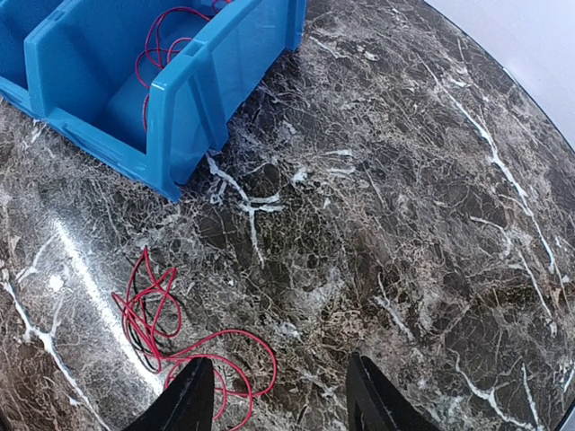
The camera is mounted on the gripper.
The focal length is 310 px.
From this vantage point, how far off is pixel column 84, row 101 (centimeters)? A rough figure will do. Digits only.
23
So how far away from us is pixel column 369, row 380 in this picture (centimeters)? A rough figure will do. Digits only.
8
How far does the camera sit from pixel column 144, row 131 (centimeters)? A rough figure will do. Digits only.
25
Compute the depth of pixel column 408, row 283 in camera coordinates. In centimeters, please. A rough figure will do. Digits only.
23
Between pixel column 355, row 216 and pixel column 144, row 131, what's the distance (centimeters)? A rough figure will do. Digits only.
20
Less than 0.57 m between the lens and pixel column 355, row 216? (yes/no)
Yes
